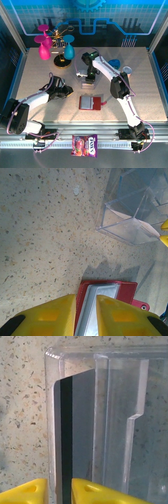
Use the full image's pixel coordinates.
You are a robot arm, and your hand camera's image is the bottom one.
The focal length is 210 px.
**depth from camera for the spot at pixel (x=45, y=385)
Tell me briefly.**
Maybe 13.7 centimetres.

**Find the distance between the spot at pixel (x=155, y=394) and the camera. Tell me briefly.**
About 13.4 centimetres from the camera.

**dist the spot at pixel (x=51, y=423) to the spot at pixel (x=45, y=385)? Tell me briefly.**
Close to 2.6 centimetres.

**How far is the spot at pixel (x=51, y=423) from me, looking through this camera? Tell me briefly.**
About 14.7 centimetres.

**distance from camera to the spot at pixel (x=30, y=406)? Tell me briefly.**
14.3 centimetres or so.

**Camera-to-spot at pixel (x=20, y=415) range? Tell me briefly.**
The spot at pixel (x=20, y=415) sits about 14.6 centimetres away.

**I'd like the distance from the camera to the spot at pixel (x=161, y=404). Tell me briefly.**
Maybe 13.6 centimetres.

